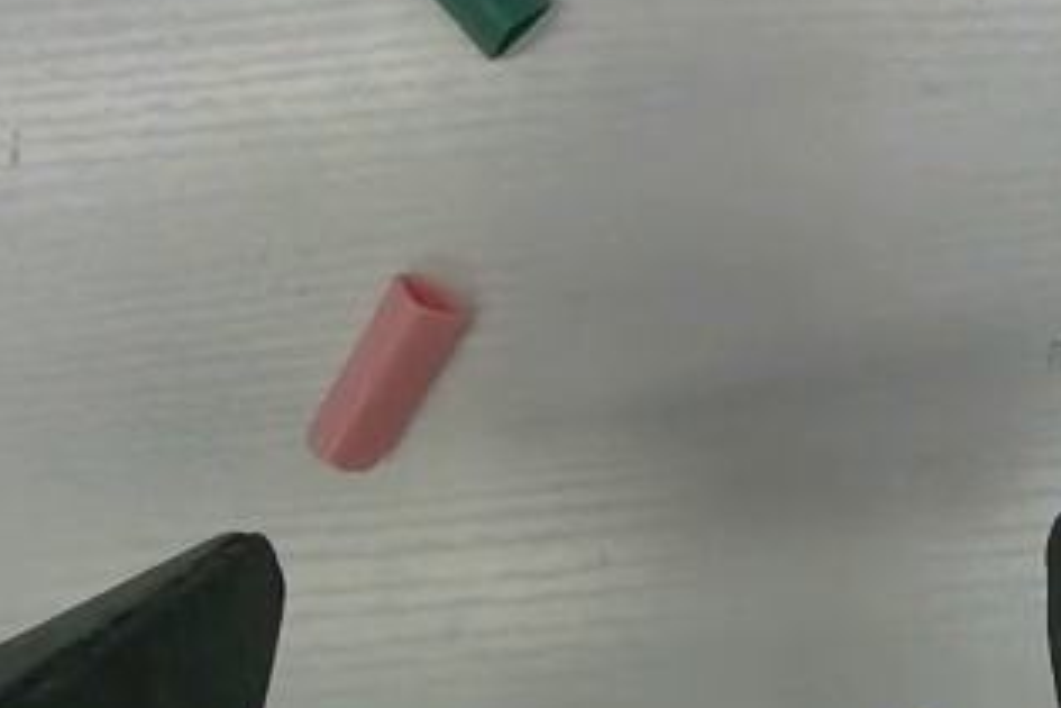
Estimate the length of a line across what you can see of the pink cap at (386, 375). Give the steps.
Real size ≈ 3.2 cm
Edges: (335, 463), (440, 287)
Apparent size = sqrt((440 - 335)^2 + (463 - 287)^2) = 205 px
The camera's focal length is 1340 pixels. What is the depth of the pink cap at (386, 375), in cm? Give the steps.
Distance from the camera = focal length * real size / apparent size = 1340 * 3.2 / 205 = 20.9 cm
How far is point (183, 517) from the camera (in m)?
0.216
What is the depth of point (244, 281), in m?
0.207
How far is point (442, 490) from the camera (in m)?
0.212
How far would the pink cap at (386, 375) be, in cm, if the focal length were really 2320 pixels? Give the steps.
Distance from the camera = focal length * real size / apparent size = 2320 * 3.2 / 205 = 36.2 cm
